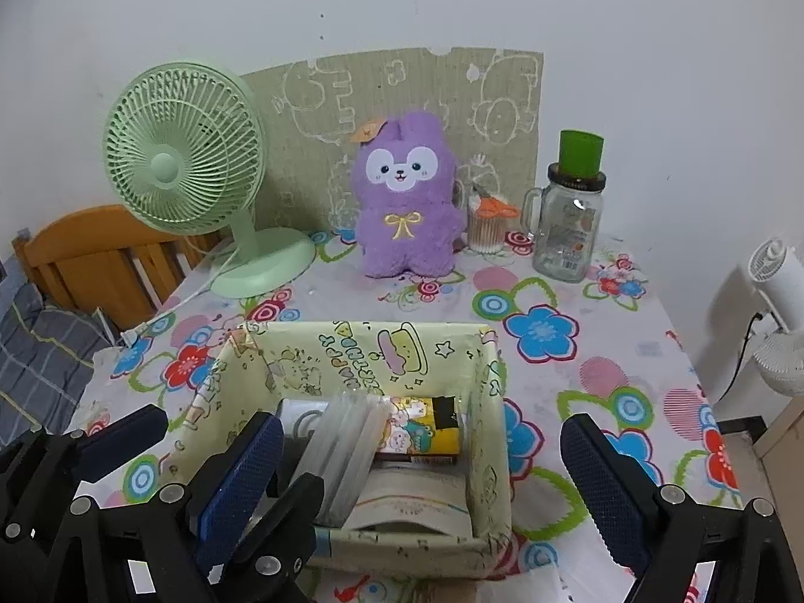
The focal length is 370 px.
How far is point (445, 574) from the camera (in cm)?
17.7
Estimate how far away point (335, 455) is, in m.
0.222
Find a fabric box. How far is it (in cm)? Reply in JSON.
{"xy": [267, 363], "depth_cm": 28.2}
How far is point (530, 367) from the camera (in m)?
0.344
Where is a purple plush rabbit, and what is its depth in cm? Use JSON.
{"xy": [402, 176], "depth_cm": 42.5}
